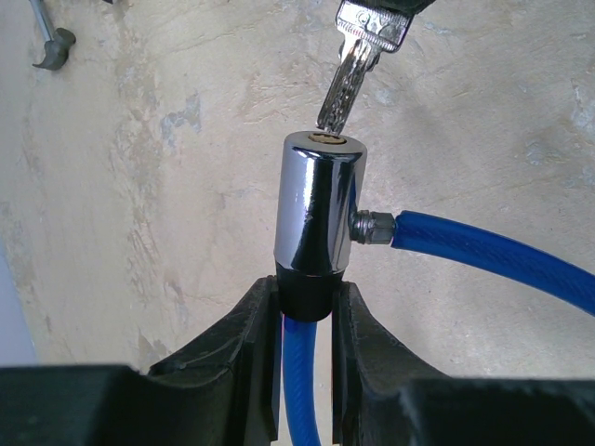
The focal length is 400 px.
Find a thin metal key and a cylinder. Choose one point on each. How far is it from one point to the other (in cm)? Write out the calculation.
Thin metal key: pixel (373, 27), depth ≈ 10.1 cm
Cylinder: pixel (323, 158), depth ≈ 10.8 cm
Difference in the image plane ≈ 3.5 cm
Depth difference = 10.8 - 10.1 = 0.7 cm
Straight-line distance = sqrt(difference in the image plane^2 + depth difference^2) = sqrt(3.5^2 + 0.7^2) = 3.6 cm
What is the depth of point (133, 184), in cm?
37.7
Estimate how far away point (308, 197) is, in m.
0.113
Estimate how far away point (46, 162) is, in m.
0.473
